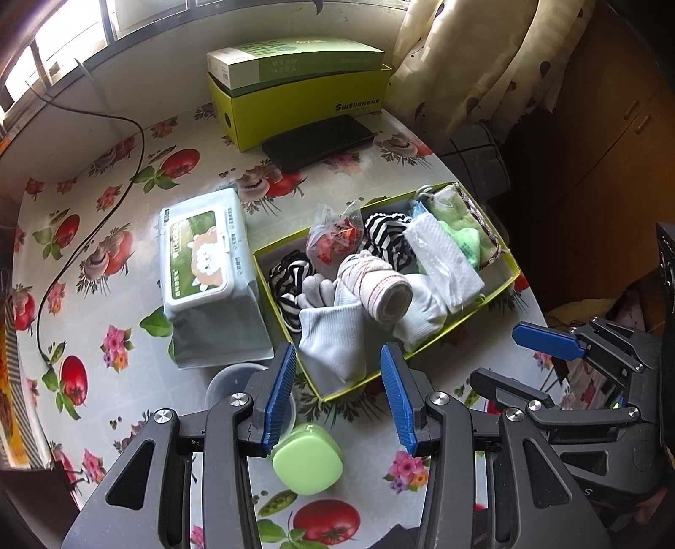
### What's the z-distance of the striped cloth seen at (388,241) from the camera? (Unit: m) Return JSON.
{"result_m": 0.246}

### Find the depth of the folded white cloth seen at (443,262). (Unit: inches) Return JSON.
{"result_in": 9.7}

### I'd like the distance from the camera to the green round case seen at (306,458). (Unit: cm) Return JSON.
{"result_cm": 15.9}

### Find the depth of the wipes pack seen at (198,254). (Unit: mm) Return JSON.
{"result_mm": 199}

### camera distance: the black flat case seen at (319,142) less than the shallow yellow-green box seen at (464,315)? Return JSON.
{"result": false}

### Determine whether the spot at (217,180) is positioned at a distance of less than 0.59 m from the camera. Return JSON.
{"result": true}

